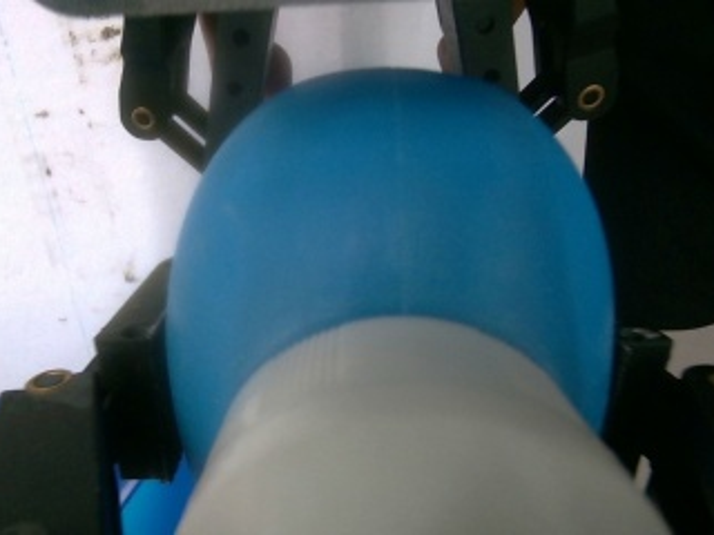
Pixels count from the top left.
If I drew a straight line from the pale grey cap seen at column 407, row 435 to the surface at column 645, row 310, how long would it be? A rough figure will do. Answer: 40 cm
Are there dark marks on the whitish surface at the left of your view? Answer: Yes, there are.
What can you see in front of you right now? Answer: A smooth, rounded blue object with a pale grey cylindrical part fills most of the view, with black gripper fingers around it against a whitish, marked surface.
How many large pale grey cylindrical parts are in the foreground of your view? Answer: Just one.
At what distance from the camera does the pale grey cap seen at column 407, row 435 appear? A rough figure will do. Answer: 5 cm
